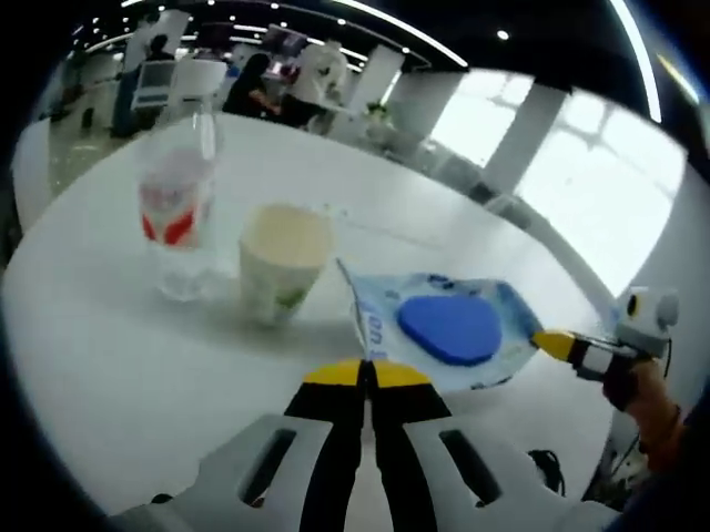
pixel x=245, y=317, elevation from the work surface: 0 centimetres
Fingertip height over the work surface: 6 centimetres
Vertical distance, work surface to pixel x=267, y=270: 7 centimetres
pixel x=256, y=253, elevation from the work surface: 8 centimetres
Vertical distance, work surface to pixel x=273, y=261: 8 centimetres
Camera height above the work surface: 17 centimetres
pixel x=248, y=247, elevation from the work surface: 8 centimetres
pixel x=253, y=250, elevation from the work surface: 8 centimetres
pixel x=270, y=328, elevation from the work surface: 0 centimetres
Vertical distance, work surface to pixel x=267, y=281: 6 centimetres
